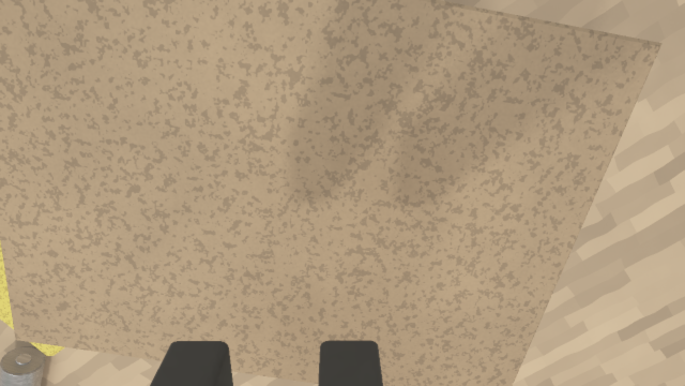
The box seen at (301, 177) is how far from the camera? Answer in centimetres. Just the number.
10.5

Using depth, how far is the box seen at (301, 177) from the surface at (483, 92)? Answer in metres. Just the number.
0.047

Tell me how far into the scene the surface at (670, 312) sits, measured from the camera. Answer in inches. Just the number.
9.3

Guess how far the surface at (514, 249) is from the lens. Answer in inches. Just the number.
4.4

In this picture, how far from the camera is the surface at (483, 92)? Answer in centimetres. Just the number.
9.6

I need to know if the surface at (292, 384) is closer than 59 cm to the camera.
Yes

